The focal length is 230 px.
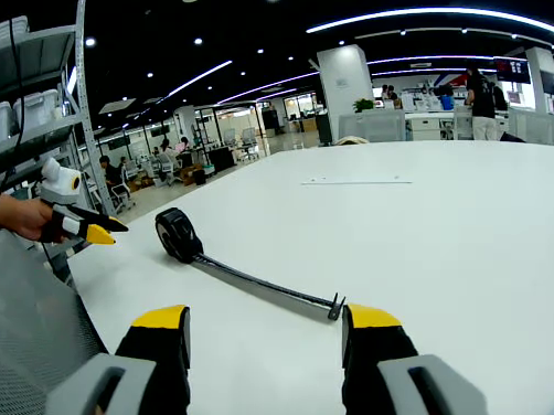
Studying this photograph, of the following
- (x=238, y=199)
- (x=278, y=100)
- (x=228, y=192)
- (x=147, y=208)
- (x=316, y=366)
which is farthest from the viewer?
(x=278, y=100)

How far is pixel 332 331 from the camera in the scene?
0.19m

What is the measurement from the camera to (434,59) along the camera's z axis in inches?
179.19

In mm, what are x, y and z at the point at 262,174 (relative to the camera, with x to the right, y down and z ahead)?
(-55, -121, 859)

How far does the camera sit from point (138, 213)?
11.179ft

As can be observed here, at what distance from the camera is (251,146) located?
16.864 feet

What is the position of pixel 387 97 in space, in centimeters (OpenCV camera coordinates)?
(277.0, -266.6, 483.2)

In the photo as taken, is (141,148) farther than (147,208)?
Yes

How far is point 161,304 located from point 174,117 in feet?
20.09

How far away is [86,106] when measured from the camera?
0.76 meters

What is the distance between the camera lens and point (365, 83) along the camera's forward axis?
462.0 cm

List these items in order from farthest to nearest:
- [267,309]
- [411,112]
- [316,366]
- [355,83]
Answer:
1. [355,83]
2. [411,112]
3. [267,309]
4. [316,366]

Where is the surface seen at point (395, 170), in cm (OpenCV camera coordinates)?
(32.8, -9.8, 57.9)

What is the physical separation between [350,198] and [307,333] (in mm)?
338

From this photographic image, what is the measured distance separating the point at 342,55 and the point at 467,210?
225.59 inches

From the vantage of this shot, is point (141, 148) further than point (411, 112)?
Yes

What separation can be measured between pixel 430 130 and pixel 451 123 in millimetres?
490

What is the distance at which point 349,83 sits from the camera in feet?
15.53

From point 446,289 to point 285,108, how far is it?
227.16 inches

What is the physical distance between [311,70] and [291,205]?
5.83m

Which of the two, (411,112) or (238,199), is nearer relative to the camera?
(238,199)

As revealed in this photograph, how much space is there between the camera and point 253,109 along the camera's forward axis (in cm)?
537.9

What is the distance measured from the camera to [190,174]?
14.715ft
